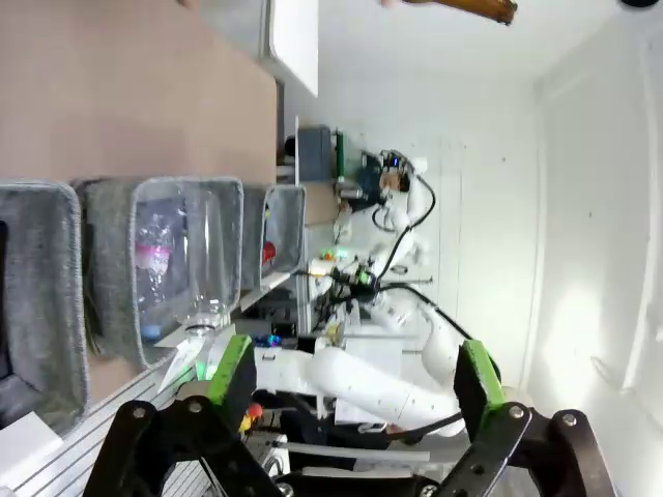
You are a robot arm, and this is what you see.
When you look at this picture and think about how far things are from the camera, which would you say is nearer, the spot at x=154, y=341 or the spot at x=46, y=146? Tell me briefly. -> The spot at x=46, y=146 is closest.
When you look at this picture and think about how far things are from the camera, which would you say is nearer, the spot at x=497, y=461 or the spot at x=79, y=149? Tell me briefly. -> The spot at x=497, y=461 is closest.
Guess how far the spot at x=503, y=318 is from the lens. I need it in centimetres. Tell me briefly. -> I'd estimate 402.6 centimeters.
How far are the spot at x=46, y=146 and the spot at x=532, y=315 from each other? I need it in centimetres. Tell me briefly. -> Best guess: 454.3 centimeters.
